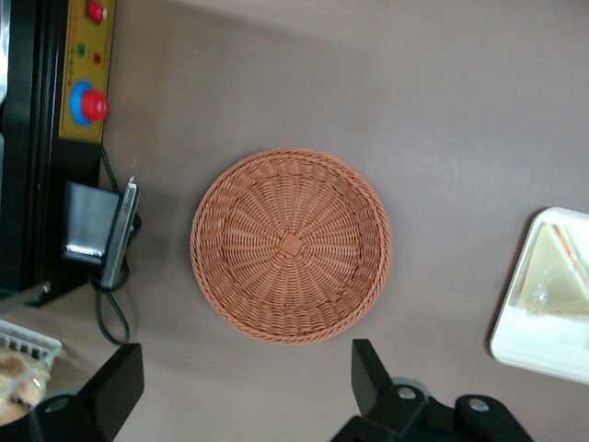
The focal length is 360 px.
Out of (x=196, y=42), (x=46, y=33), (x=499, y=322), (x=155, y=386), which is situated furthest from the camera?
(x=155, y=386)

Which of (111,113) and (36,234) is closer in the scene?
(36,234)

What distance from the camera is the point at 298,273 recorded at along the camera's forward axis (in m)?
0.570

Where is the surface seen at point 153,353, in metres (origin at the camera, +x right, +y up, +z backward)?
(-0.249, -0.220, -0.615)

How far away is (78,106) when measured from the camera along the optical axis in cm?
47.2

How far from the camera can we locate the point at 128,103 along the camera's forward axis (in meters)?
0.552

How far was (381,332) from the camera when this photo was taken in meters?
0.599

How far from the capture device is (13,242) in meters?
0.426

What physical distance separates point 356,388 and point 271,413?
0.561 meters

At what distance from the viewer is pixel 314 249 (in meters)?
0.560

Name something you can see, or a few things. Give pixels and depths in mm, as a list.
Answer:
- sandwich [554,276]: 570 mm
- yellow control box [86,93]: 480 mm
- tray [543,354]: 596 mm
- reddish-brown basket [290,245]: 559 mm

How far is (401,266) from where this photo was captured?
1.905 feet

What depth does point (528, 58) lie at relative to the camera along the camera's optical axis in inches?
20.82

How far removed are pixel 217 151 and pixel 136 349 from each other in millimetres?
453

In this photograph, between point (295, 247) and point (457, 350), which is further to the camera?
point (457, 350)

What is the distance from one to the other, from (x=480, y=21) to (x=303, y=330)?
0.533 m

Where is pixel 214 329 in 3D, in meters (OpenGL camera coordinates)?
(-0.140, -0.175, -0.605)

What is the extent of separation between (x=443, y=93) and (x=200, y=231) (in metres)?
0.419
